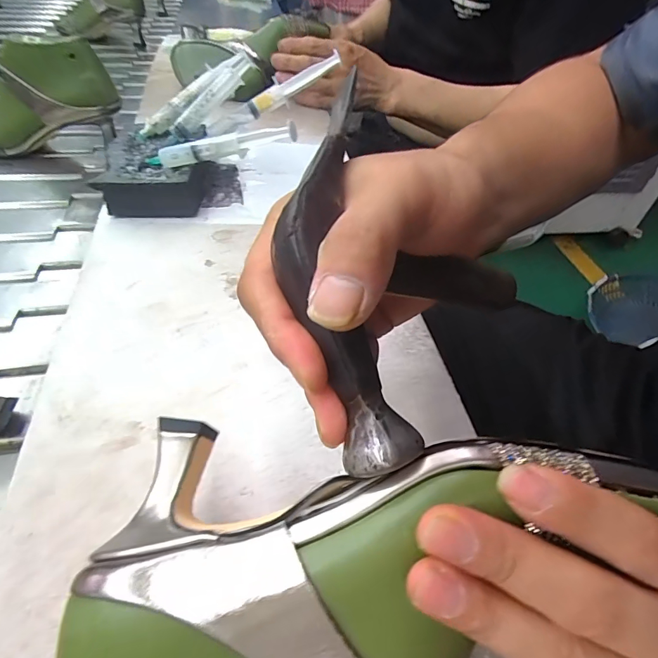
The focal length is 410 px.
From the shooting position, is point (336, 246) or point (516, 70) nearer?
point (336, 246)

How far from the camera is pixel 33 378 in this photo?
30.9 centimetres

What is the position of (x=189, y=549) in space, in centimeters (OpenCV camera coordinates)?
(-4.8, 7.6, 14.2)

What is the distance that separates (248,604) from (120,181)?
336 mm

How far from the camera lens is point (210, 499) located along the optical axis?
0.684 feet

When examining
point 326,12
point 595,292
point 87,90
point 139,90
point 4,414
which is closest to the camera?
point 4,414

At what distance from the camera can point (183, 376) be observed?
0.254 metres

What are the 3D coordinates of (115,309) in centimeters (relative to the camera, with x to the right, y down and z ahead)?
(-15.2, -1.4, 29.4)

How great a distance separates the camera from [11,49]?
0.466m

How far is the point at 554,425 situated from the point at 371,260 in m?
0.333

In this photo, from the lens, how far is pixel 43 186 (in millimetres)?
520

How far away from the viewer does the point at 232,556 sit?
0.140 metres

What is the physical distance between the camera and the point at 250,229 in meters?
0.365

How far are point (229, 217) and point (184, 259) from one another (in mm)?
70

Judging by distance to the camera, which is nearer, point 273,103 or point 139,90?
point 273,103

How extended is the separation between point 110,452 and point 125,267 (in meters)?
0.157

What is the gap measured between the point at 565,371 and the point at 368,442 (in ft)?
1.145

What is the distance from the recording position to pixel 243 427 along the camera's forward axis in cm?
23.6

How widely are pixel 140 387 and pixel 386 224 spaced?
18.9cm

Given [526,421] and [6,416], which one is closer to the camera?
[6,416]

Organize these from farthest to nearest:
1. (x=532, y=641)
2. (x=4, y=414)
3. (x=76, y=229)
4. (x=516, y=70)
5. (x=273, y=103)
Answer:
(x=516, y=70) > (x=76, y=229) > (x=273, y=103) > (x=4, y=414) > (x=532, y=641)

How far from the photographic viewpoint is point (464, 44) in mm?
617

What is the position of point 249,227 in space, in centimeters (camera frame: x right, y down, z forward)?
(-7.1, -9.1, 36.8)
